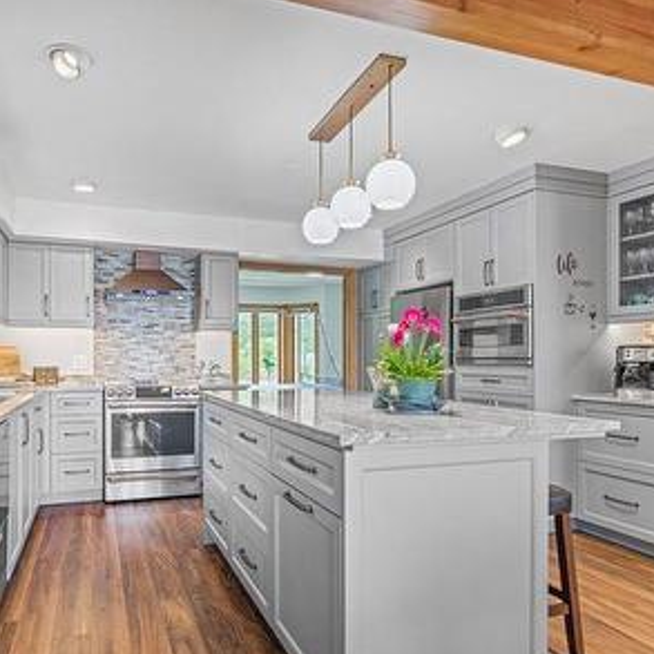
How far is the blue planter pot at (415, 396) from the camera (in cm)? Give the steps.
Edges: (397, 395), (439, 395)
Actual size ≈ 15.3 cm
Apparent size = 439 − 397 = 42 px
Focal length ≈ 560 px
Depth = focal length × actual size / apparent size = 560 × 15.3 / 42 = 204.0 cm
